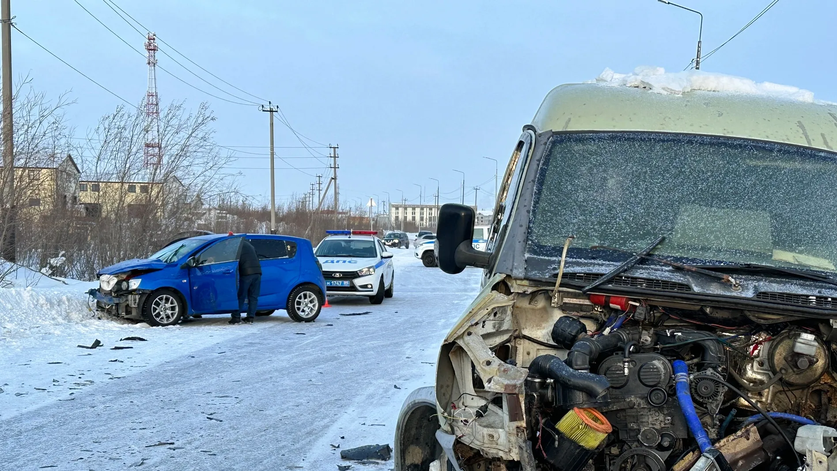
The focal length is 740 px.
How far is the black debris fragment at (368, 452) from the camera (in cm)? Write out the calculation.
Edges: (340, 453), (391, 452)
Actual span ≈ 38.3 cm
Span in the image = √((391 - 340)² + (453 - 452)²) = 51 px
Distance = focal length · actual span / span in the image = 740 · 38.3 / 51 = 555.7 cm
